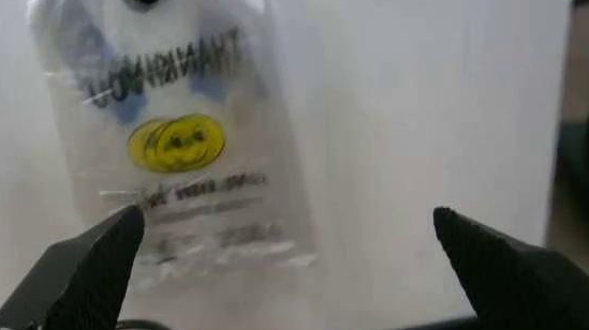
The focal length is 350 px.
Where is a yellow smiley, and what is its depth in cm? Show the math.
Location: (183, 144)
Endpoints: (129, 150), (224, 139)
Size in pixels = sqrt((224 - 129)**2 + (150 - 139)**2) = 96 px
Real size ~ 14.4 cm
Distance from the camera = focal length * real size / size in pixels = 350 * 14.4 / 96 = 52.5 cm
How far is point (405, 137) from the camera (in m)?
0.487
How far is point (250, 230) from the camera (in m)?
0.541
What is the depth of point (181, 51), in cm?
47.1
